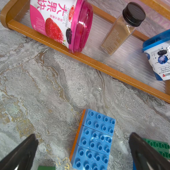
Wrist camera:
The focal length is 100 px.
- After a 6.7 centimeters push forward along its pointing axis, is the end effector still shy of the blue slab at <94, 139>? Answer yes or no.
- No
- Point the gripper at the blue slab at <94, 139>: going by the camera picture, up or down?
- Down
- left/right distance from the fingertips to the blue slab at <94, 139>
- 2.0 centimeters right
